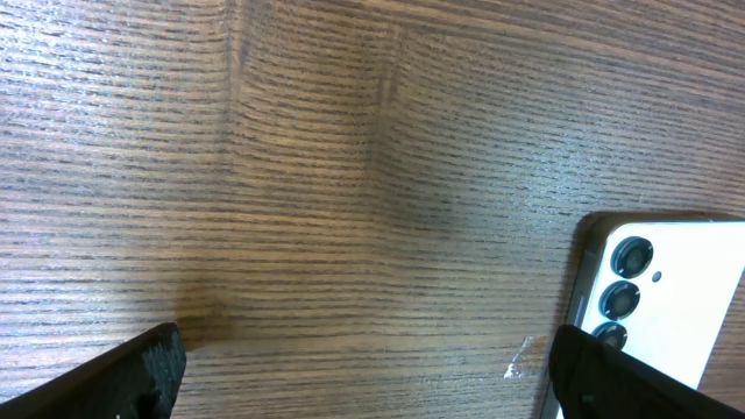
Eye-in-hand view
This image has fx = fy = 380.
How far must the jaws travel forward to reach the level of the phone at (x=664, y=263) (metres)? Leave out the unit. 0.038
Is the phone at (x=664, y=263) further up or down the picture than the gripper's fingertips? up
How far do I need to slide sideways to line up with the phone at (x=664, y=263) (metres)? right by 0.102
